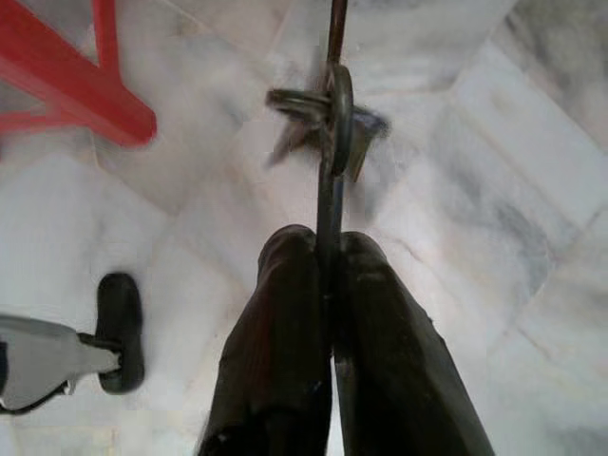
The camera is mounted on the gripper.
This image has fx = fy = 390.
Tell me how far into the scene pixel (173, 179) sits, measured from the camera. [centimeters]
67.7 cm.
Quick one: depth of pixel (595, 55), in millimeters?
671 mm.
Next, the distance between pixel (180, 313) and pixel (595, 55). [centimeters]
86.0 cm.
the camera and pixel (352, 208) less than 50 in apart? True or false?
True.
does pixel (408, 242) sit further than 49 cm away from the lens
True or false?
True.
